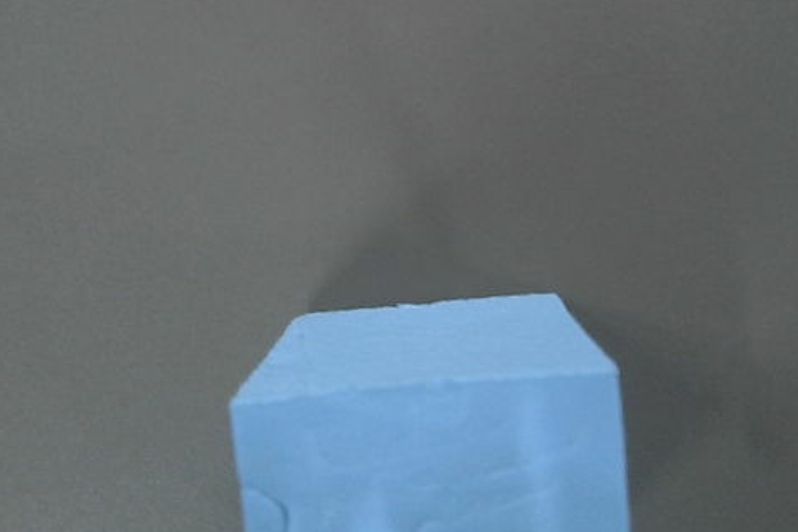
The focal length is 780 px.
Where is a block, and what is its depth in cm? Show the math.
Location: (435, 435)
Endpoints: (231, 430), (623, 430)
Size in the image = 623 - 231 = 392 px
True size ≈ 6.0 cm
Distance = focal length · true size / size in the image = 780 · 6.0 / 392 = 11.9 cm
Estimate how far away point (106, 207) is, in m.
0.180
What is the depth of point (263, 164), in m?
0.179
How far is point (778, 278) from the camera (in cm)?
17.7
